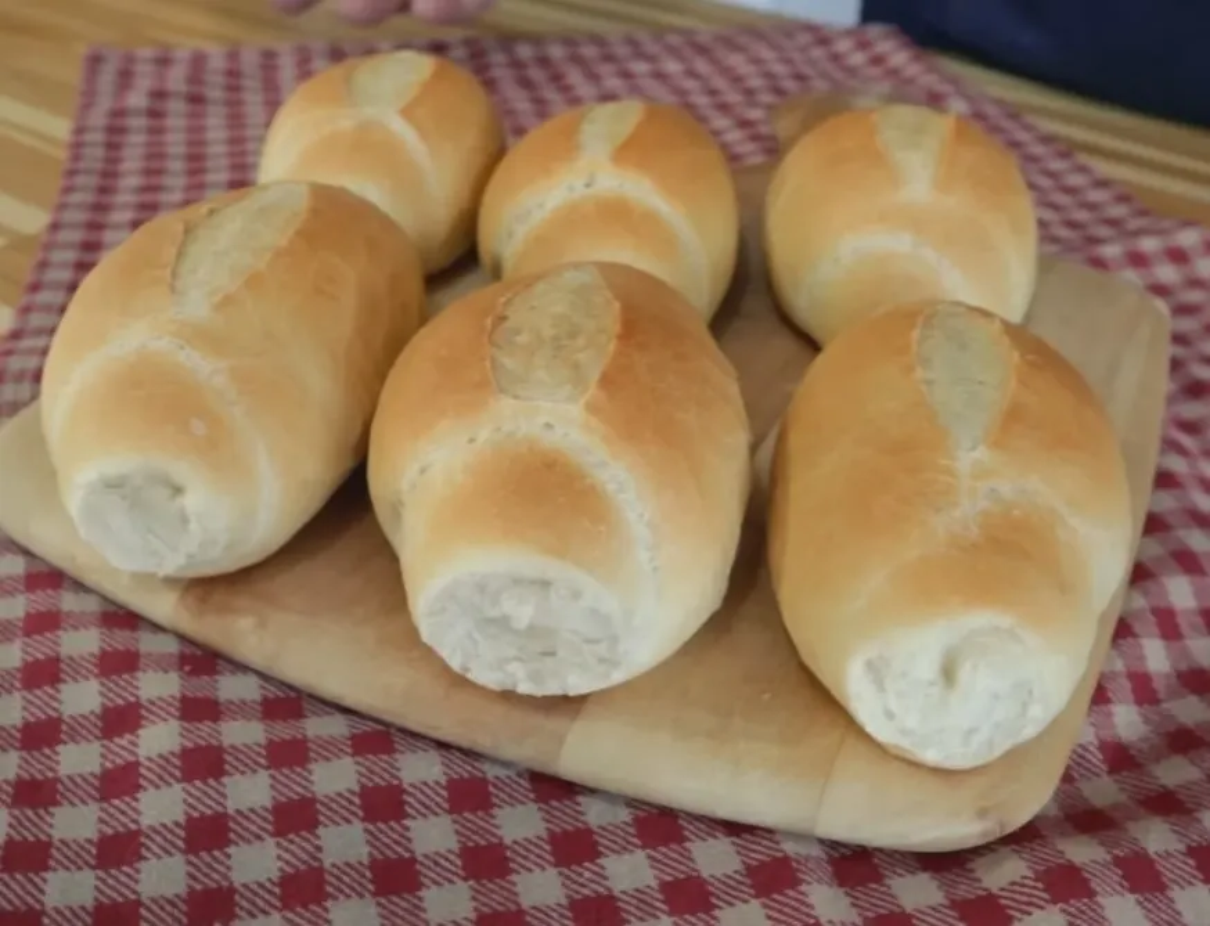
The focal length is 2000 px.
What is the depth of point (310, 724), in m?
0.468
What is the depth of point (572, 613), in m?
0.435
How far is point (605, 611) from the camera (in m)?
0.433
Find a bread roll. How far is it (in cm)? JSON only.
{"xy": [947, 530], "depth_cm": 43.1}
